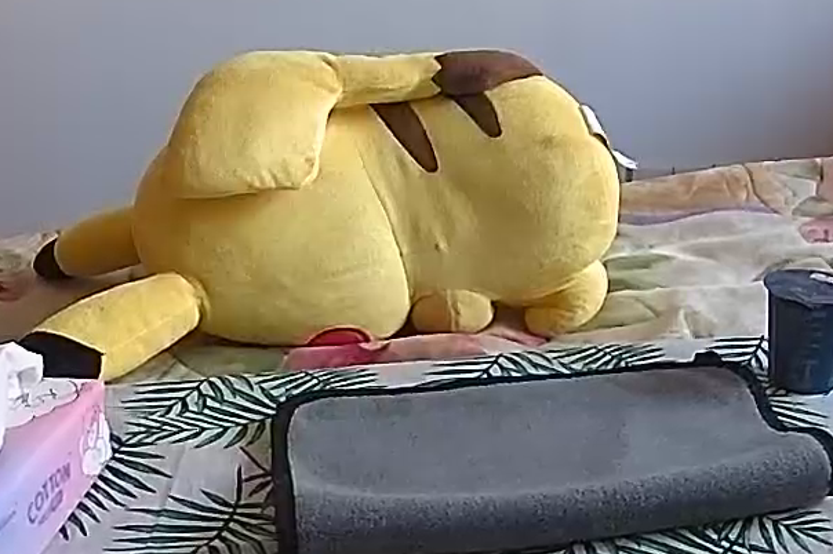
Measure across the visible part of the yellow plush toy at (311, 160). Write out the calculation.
True size ≈ 21.1 cm
Opposite edges: (301, 53), (329, 329)
Size in pixels = √((329 - 301)² + (329 - 53)²) = 277 px
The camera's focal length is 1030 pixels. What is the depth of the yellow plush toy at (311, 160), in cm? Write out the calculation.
Distance from the camera = focal length × true size / size in pixels = 1030 × 21.1 / 277 = 78.5 cm
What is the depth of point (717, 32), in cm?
169.6
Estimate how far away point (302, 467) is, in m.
0.535
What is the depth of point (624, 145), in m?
1.770
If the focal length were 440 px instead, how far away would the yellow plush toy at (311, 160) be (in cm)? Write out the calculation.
Distance from the camera = focal length × true size / size in pixels = 440 × 21.1 / 277 = 33.5 cm
